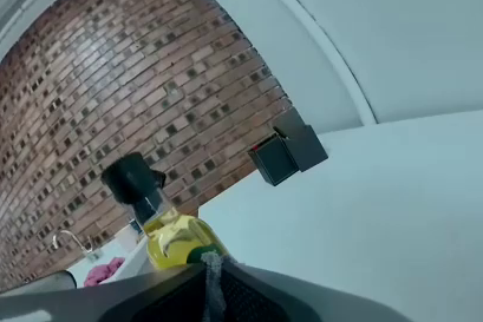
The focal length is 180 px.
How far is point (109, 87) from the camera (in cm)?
75.8
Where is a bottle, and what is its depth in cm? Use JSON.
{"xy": [178, 238], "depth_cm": 11.4}
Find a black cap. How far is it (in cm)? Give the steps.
Pixel: (129, 177)
Edges: (117, 161), (141, 198)
Span in pixels = √((141 - 117)² + (198 - 161)²) = 44 px
Real span ≈ 2.9 cm
Depth = focal length × real span / span in pixels = 180 × 2.9 / 44 = 11.9 cm
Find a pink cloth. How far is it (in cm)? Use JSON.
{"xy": [99, 274], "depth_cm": 40.6}
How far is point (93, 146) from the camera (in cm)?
79.3
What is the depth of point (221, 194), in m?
0.76
